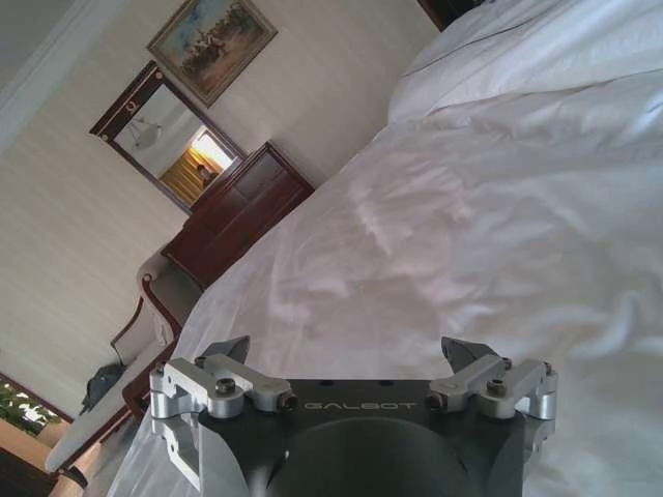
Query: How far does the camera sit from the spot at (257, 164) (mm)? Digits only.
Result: 2920
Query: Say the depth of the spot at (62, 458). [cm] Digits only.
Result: 317.0
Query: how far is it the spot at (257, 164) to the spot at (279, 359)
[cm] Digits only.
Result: 247.0
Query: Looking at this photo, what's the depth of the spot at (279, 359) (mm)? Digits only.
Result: 624
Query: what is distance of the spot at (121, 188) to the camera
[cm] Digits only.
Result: 332.2
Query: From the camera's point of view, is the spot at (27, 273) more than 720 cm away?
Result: No
